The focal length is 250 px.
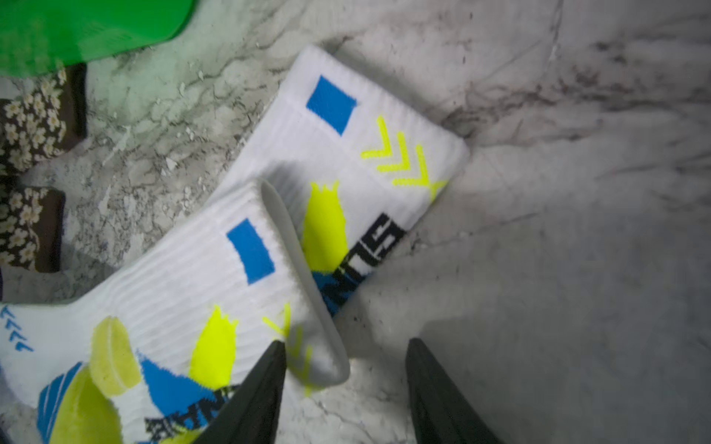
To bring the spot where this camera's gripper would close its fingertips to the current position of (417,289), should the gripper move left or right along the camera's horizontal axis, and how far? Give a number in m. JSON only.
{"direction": "right", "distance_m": 0.028}

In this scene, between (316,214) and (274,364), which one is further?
(316,214)

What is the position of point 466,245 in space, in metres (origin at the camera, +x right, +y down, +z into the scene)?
(0.045, 0.011, 0.093)

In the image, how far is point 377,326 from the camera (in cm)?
10.6

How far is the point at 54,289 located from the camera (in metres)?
0.24

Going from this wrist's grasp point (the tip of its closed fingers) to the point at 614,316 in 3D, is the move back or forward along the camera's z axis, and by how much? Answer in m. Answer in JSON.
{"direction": "back", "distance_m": 0.020}

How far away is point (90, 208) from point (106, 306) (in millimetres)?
134

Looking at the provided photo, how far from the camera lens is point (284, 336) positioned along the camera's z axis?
0.09 m

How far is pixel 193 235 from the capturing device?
107 millimetres

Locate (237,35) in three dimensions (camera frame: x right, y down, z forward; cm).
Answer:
(-6.5, -10.0, 14.8)

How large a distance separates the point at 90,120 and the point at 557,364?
1.171 ft

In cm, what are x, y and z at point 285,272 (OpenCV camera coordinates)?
(-2.2, 1.9, 9.2)

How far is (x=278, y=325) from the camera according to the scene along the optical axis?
94mm

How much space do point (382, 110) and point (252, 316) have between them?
0.09 meters

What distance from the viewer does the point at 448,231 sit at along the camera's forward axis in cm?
9.6

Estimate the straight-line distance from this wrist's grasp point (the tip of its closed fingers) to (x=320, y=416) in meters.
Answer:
0.04

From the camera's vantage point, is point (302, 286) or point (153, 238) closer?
point (302, 286)

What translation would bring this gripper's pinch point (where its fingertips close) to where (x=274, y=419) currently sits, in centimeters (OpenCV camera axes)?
(-2.5, 1.4, -1.1)

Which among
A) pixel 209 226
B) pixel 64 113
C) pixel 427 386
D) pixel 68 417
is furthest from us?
pixel 64 113

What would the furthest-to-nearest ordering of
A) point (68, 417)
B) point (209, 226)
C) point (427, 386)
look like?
1. point (68, 417)
2. point (209, 226)
3. point (427, 386)

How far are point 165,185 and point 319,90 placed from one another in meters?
0.14

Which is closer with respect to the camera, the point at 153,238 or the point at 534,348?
the point at 534,348

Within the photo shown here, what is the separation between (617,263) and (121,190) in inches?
11.47

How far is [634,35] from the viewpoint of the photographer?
0.08 m

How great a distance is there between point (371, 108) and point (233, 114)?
94mm

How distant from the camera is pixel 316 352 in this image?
3.57 inches

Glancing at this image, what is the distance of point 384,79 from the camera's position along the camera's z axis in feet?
0.36
